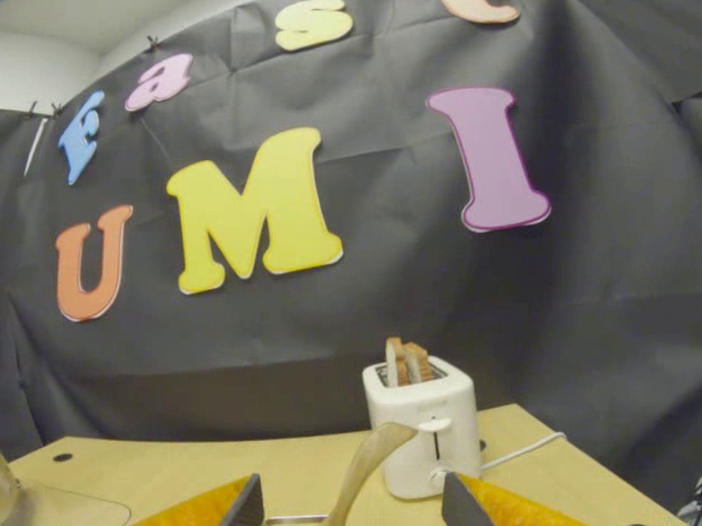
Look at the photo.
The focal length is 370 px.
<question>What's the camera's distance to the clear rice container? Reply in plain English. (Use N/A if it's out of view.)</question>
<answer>N/A</answer>
<question>Estimate, in the real 3D scene, the distance from the point at (292, 76) to the point at (83, 406). Reply in plain English.</question>
<answer>The point at (83, 406) lies at a distance from the point at (292, 76) of about 110.0 cm.</answer>
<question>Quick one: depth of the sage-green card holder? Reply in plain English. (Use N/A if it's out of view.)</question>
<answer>N/A</answer>
<question>Where in the image do you see the white toaster, and how far from the camera (in cm)? (Use N/A if it's out of view.)</question>
<answer>(429, 428), 35.5 cm</answer>
